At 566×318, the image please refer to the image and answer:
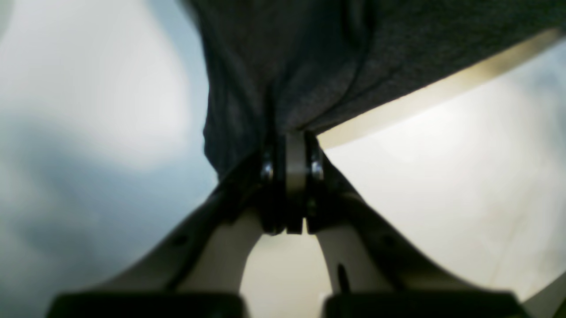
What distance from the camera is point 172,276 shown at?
0.165 ft

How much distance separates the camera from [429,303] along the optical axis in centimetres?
4.0
